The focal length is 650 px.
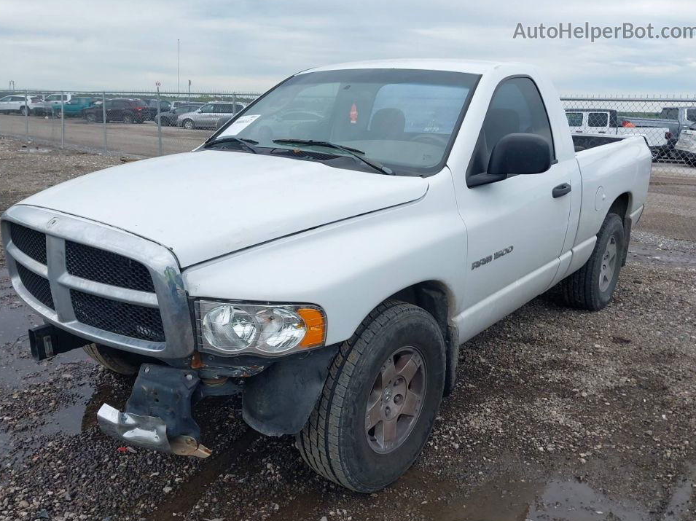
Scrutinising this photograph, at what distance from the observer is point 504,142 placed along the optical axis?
10.7 feet

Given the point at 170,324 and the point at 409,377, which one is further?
the point at 409,377

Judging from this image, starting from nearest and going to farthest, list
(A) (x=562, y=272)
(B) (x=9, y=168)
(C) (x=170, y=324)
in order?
(C) (x=170, y=324), (A) (x=562, y=272), (B) (x=9, y=168)

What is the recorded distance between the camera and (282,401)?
8.35 feet

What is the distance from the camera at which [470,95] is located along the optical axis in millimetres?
3601

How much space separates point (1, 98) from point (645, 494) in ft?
96.3

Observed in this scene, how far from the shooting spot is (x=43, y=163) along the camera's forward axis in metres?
14.9

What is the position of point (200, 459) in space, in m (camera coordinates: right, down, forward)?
(-0.74, 1.00, 3.25)

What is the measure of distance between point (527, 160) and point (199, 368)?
1872mm

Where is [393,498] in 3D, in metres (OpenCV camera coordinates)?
(0.21, 1.10, 2.98)

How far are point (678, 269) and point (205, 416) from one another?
18.5 ft

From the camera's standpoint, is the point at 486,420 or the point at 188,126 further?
the point at 188,126

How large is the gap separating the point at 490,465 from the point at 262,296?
1.65m

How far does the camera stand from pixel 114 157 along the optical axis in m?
16.9

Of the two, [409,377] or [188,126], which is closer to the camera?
[409,377]

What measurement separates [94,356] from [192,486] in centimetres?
113

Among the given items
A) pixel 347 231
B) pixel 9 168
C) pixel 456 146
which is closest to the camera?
pixel 347 231

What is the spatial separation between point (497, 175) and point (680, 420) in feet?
5.94

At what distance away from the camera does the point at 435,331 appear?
302 cm

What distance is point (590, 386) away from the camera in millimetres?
4139

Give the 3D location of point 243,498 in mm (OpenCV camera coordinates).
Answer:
(-480, 1091, 2954)

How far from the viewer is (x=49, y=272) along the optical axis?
2.68 m

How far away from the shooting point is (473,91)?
363cm
